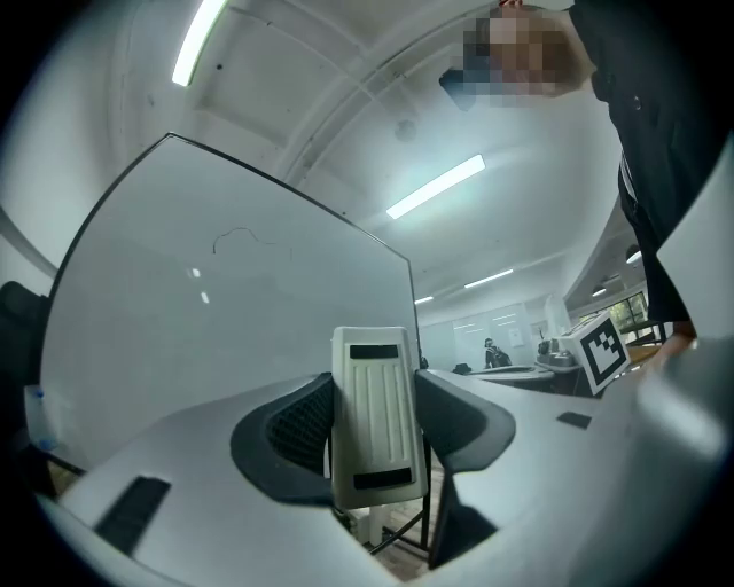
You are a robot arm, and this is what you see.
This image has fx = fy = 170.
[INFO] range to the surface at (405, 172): 7.7 ft
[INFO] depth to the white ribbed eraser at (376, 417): 0.3 ft
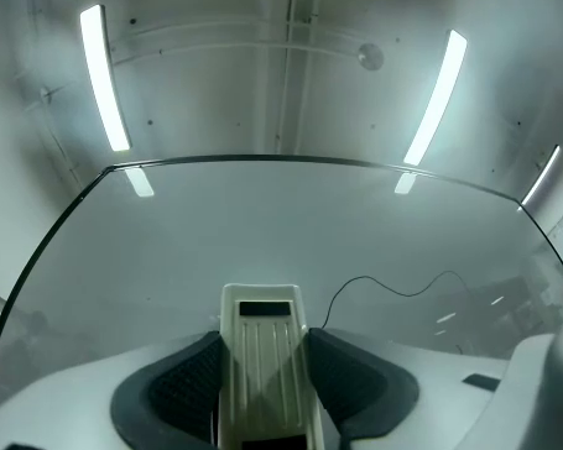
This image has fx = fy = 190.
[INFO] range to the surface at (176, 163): 1.0 ft
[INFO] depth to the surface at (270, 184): 0.9 ft
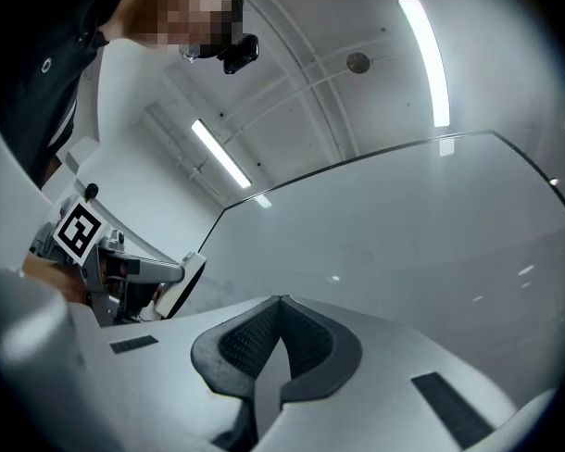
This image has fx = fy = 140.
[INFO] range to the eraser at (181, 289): 0.6 ft
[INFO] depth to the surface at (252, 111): 5.8 ft
